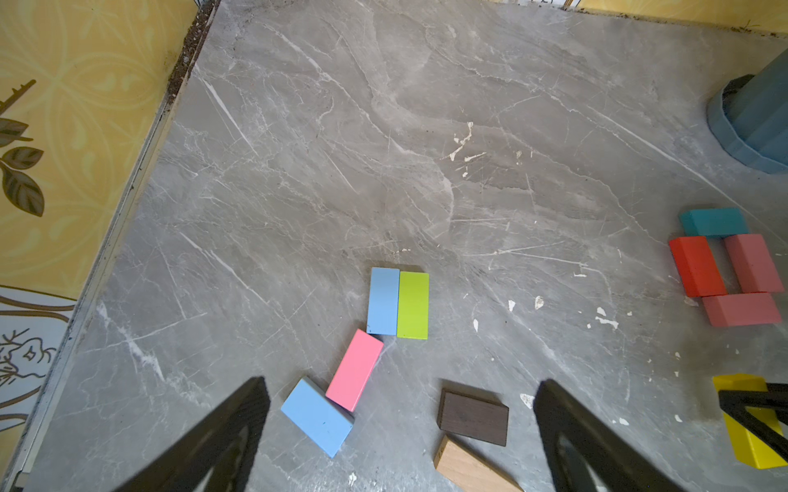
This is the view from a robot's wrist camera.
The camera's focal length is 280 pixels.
(1) Looking from the bottom of the picture upward, is the pink block at pixel (x=359, y=359) seen earlier than the lime-green block at pixel (x=414, y=282)?
Solution: yes
(2) Suppose someone rolled the red block at pixel (x=702, y=279) directly at the light blue block at pixel (x=313, y=412). Would it head toward the right or left of the photo?
Solution: left
(3) From the camera's view, the light blue block at pixel (x=313, y=412) is not on which side of the red block at pixel (x=702, y=279): left or right?
Solution: right
